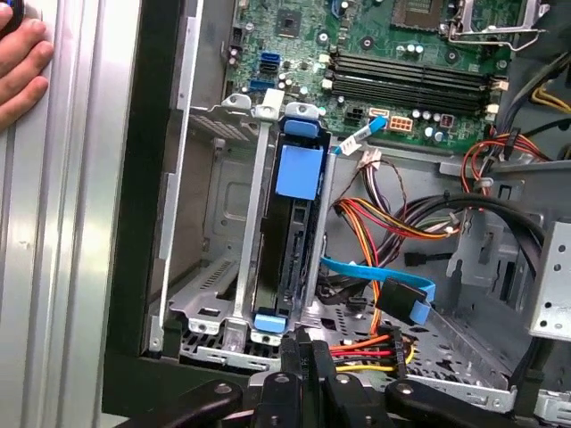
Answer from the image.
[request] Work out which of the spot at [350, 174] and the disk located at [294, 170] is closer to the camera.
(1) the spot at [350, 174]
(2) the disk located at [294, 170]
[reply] 2
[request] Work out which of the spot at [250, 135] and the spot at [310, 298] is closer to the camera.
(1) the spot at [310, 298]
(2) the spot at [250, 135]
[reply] 1
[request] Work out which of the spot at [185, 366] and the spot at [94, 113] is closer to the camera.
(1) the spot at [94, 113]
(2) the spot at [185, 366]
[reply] 2
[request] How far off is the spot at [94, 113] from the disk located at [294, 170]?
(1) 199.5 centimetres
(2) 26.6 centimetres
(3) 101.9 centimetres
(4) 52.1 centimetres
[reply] 2
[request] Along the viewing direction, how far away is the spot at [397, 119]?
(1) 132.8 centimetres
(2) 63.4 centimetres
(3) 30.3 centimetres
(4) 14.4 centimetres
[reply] 3
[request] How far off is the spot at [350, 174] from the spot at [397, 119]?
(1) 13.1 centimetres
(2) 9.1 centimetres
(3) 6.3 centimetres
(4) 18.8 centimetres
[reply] 3
